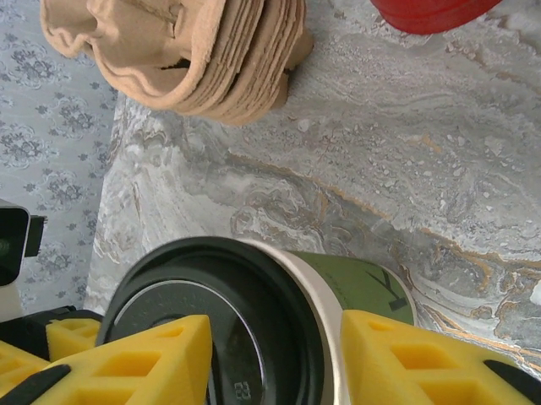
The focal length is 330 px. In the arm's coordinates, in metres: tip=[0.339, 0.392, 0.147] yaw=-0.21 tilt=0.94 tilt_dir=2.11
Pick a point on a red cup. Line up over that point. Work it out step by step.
Red cup: pixel (421, 17)
Where the gripper would land: (294, 323)
Gap right in the image ~ 0.020 m
Gap up in the image ~ 0.151 m
Image right, in the arm's axes = (cos(yaw), sin(yaw)) = (cos(-0.21), sin(-0.21)) = (0.978, -0.208)
Image up, in the arm's axes = (-sin(yaw), cos(yaw)) = (0.208, 0.978)
Move = gap right * image right + gap up * image up = 0.020 * (0.978, -0.208) + 0.151 * (0.208, 0.978) = (0.051, 0.144) m
Goal = tip + move = (0.339, 0.392) + (0.051, 0.144) = (0.390, 0.536) m
Distance to move = sqrt(0.051**2 + 0.144**2) = 0.153 m
Lined up before moving (within 0.02 m)? 0.153 >= 0.02, so no
